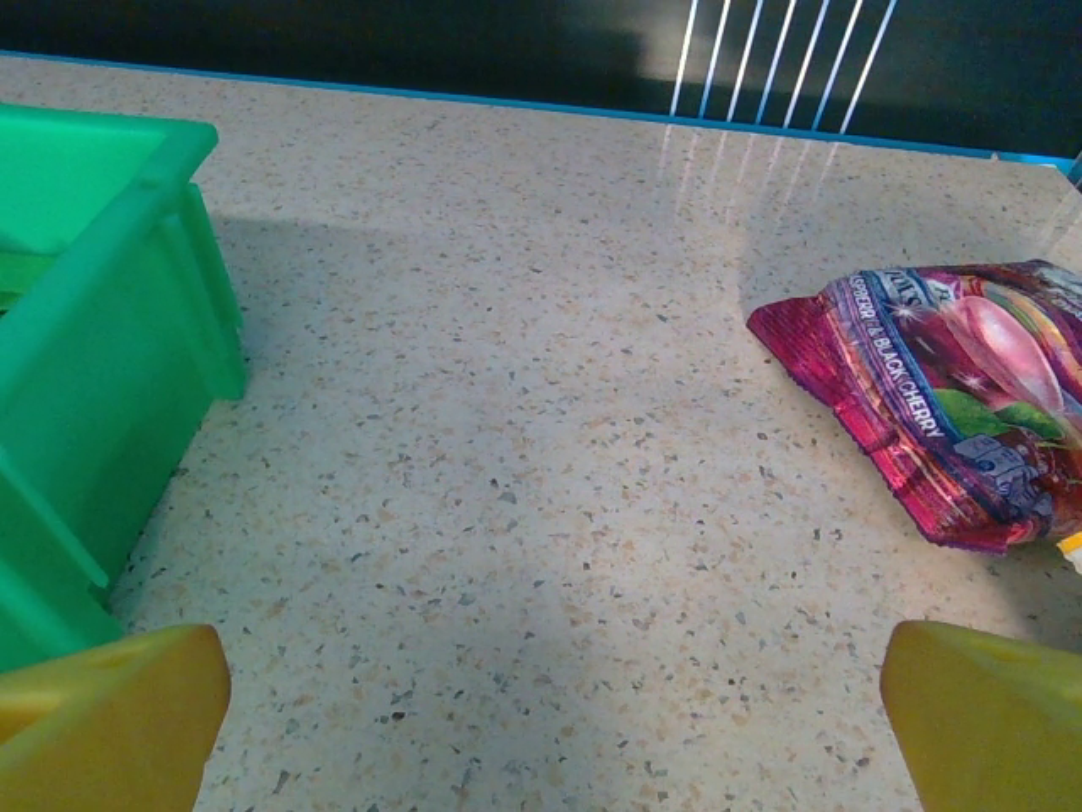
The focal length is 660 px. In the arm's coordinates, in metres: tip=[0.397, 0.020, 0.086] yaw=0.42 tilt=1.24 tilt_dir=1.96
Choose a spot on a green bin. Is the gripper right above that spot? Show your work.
Green bin: pixel (119, 305)
Going straight down, the gripper lands at: (524, 805)
Gap right in the image: about -0.100 m
Gap up in the image: about 0.085 m
Image right, in the arm's axes = (cos(yaw), sin(yaw)) = (cos(0.42), sin(0.42)) = (0.913, 0.408)
Image up, in the arm's axes = (-sin(yaw), cos(yaw)) = (-0.408, 0.913)
Move = gap right * image right + gap up * image up = -0.100 * (0.913, 0.408) + 0.085 * (-0.408, 0.913) = (-0.126, 0.037) m
New position = tip + move = (0.397, 0.020) + (-0.126, 0.037) = (0.271, 0.057) m
Length of the move = sqrt((-0.126)^2 + 0.037^2) = 0.131 m
Lined up (within 0.02 m)? 0.131 >= 0.02, so no
